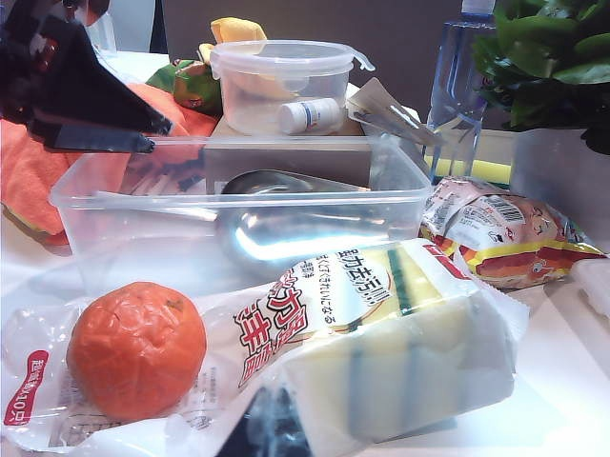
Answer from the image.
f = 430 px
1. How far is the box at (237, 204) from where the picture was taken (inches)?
12.5 in
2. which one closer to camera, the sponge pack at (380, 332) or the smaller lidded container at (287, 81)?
the sponge pack
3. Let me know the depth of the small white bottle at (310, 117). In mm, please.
477 mm
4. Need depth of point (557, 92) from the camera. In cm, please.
34.8 cm
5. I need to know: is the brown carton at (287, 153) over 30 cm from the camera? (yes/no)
yes
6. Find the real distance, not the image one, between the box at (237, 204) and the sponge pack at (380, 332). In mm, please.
151 mm
